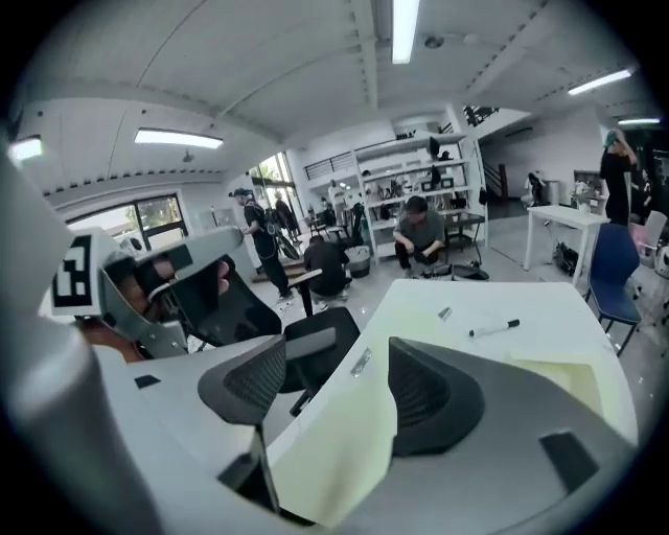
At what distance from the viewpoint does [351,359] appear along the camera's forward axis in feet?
1.16

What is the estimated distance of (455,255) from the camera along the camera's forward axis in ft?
6.96

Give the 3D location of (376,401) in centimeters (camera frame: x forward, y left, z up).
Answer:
(24.1, -8.2, -26.9)

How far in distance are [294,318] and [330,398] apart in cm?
179.4

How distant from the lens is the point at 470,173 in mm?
2019

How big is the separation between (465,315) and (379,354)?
0.874ft

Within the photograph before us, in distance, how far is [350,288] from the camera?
7.109 ft

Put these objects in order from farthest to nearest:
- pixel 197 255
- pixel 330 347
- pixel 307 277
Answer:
pixel 307 277, pixel 330 347, pixel 197 255

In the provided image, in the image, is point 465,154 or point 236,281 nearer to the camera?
point 236,281

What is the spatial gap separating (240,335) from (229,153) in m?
3.56

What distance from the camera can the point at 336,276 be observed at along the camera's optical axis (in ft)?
5.75

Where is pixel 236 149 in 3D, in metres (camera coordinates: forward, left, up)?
(2.489, 1.964, 2.259)

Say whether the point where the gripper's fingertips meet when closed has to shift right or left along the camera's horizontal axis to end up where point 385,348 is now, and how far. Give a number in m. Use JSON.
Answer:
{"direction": "right", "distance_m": 0.134}

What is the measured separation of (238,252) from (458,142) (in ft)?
16.30

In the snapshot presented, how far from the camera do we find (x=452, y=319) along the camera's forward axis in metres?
0.36

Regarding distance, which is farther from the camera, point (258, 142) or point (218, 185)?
point (218, 185)

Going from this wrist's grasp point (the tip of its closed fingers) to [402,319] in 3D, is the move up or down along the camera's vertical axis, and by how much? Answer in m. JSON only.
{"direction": "down", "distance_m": 0.116}

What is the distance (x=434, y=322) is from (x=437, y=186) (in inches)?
100.36

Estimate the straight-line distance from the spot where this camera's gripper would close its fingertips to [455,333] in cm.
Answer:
39.4

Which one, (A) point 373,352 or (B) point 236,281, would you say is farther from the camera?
(B) point 236,281

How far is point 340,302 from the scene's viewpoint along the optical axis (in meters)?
1.95

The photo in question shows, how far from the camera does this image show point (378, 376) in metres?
0.29

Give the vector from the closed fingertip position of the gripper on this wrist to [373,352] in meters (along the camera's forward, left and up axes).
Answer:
(0.248, -0.104, -0.172)

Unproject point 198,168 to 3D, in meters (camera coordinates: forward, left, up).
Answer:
(2.434, 2.888, 1.979)

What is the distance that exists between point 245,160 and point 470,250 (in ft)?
15.98

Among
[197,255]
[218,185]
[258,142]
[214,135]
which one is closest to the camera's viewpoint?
[197,255]

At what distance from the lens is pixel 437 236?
1.53m
